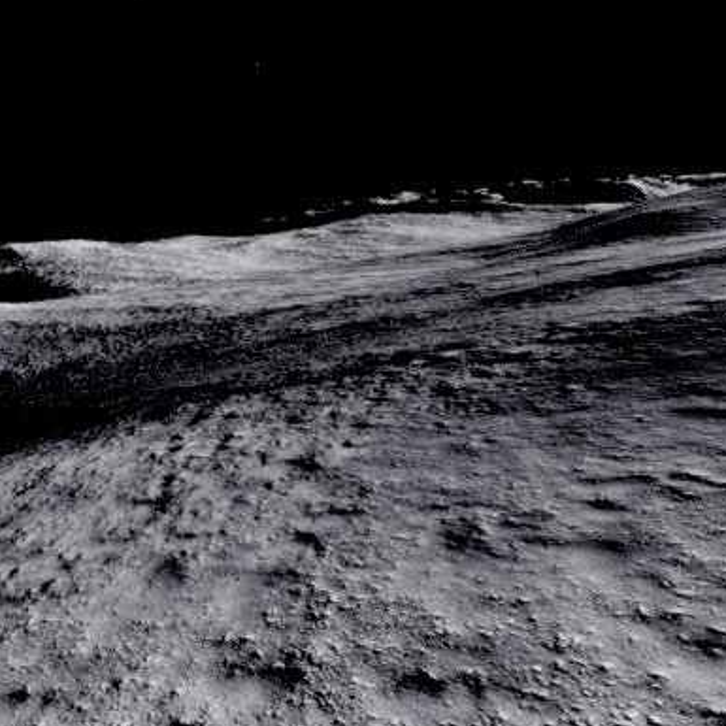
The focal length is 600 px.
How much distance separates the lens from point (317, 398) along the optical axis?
21419 millimetres

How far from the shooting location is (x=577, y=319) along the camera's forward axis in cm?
2399

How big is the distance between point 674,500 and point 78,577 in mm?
8469

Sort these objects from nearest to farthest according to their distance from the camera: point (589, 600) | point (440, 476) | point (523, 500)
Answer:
1. point (589, 600)
2. point (523, 500)
3. point (440, 476)

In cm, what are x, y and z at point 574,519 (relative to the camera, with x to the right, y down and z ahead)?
(266, 201, 796)

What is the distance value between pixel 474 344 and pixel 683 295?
766cm

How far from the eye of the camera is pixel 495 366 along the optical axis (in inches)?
770

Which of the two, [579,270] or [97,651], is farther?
[579,270]

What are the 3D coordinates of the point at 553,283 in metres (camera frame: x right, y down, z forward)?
(12.06, -5.04, 39.88)

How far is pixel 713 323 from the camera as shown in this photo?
17.7 metres

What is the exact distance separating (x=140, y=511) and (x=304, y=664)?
24.2 feet

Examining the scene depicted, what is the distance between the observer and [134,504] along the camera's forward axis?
12620 millimetres

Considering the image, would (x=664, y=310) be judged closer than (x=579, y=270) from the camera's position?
Yes

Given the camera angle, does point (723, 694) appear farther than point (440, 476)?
No

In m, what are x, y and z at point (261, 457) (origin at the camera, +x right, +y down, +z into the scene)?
(-2.54, 2.33, 14.65)

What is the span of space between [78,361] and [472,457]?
65.6 metres

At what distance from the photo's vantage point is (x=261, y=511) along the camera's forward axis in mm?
10496

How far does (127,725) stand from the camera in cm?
518

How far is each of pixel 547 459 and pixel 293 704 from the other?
6585 millimetres

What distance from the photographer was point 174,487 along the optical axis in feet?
44.0

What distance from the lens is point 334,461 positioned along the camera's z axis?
1299cm

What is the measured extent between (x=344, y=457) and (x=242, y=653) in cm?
717

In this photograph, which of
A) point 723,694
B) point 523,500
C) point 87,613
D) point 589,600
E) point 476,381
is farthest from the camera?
point 476,381
